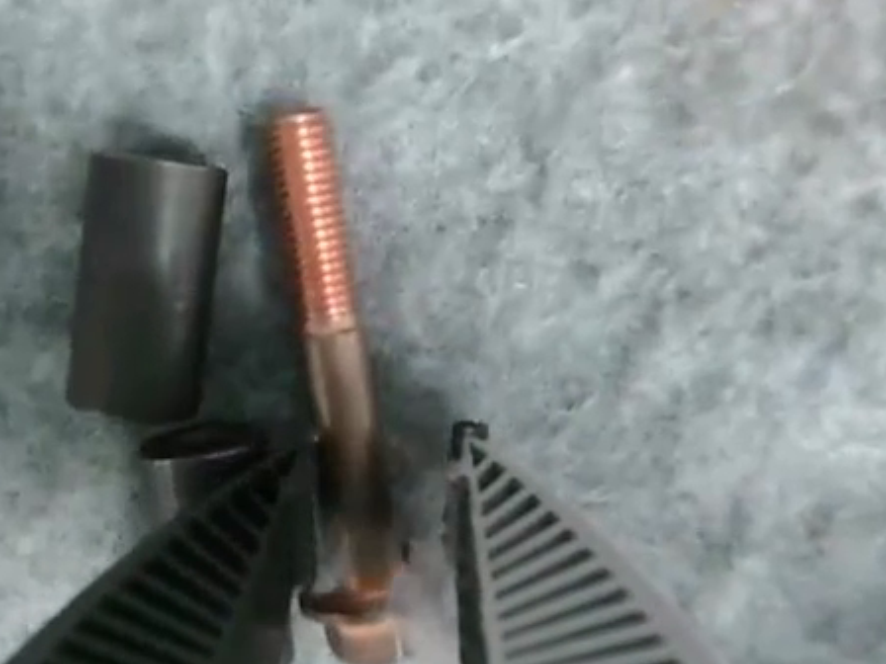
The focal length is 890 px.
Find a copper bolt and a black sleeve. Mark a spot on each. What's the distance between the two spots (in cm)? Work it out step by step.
Copper bolt: at (323, 289), depth ≈ 11.9 cm
Black sleeve: at (145, 281), depth ≈ 11.4 cm
Gap across the image ≈ 2.3 cm
Depth gap = 11.9 − 11.4 = 0.5 cm
Straight-line distance = √(gap across the image² + depth gap²) = √(2.3² + 0.5²) = 2.4 cm
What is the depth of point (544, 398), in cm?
12.7
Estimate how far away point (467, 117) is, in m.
0.12
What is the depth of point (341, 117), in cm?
12.3
